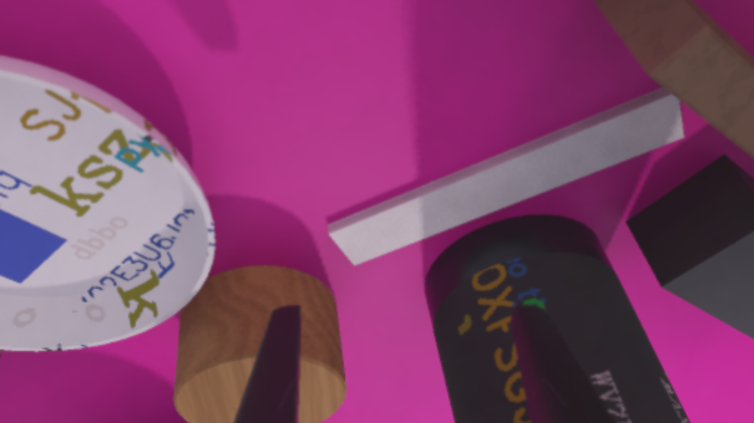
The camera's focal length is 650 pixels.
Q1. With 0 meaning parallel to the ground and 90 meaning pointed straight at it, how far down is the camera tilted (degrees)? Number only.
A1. 42

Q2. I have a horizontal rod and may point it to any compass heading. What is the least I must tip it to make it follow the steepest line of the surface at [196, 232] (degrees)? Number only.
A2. 59

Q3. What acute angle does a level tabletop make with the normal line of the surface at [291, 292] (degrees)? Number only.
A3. 0

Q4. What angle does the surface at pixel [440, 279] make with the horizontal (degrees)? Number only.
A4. 90

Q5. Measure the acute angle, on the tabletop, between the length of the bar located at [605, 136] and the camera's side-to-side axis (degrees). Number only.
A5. 24

